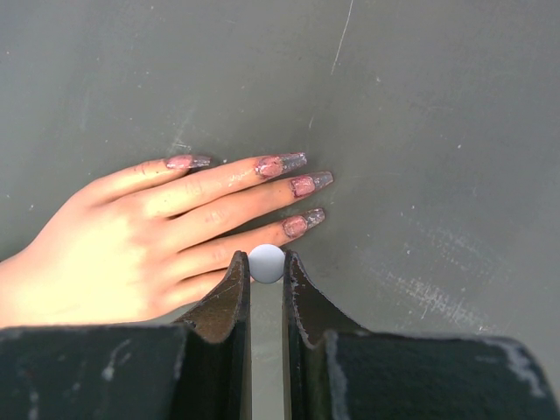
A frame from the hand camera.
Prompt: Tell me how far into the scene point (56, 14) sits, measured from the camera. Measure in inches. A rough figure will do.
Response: Depth: 9 in.

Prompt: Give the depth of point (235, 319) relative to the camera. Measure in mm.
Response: 81 mm.

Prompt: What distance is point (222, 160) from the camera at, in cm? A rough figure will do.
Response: I'd say 20 cm.

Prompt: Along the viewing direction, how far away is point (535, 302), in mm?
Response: Somewhere near 168 mm.

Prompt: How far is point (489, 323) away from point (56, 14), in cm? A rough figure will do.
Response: 32 cm or so.

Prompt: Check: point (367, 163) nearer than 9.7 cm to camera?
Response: no

